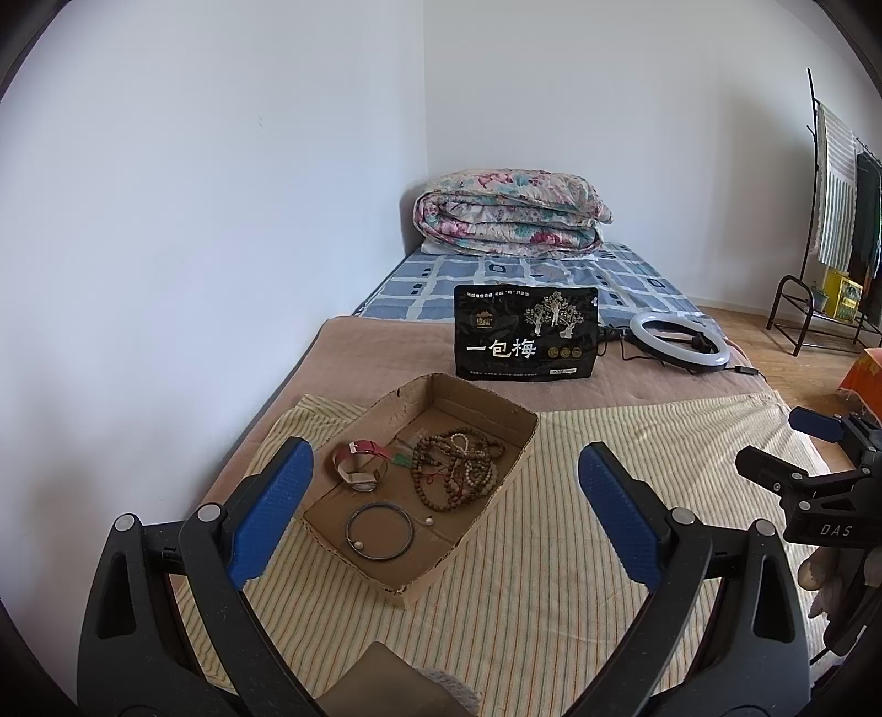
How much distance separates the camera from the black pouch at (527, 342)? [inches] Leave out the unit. 20.7
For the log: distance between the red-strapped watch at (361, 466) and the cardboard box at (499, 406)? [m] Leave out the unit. 0.182
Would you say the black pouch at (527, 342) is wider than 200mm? no
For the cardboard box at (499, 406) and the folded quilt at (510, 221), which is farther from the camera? folded quilt
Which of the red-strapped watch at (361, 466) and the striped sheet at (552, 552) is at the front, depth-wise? striped sheet
